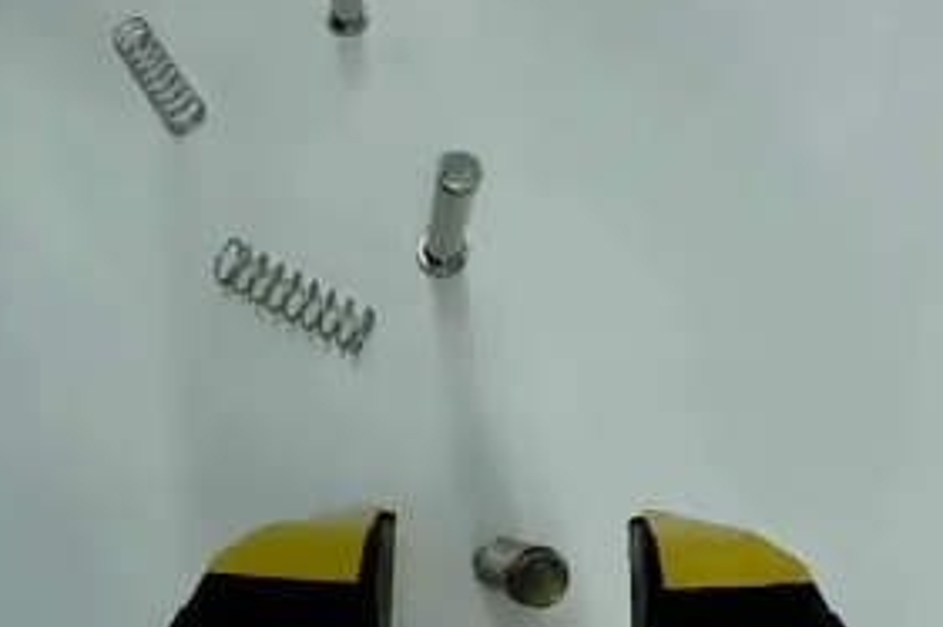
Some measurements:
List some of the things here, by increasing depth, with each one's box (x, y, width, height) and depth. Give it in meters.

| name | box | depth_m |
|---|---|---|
| metal pin | [473, 536, 97, 74] | 0.147 |
| metal pin | [419, 151, 64, 127] | 0.217 |
| metal spring | [215, 238, 161, 117] | 0.219 |
| metal spring | [111, 17, 94, 120] | 0.245 |

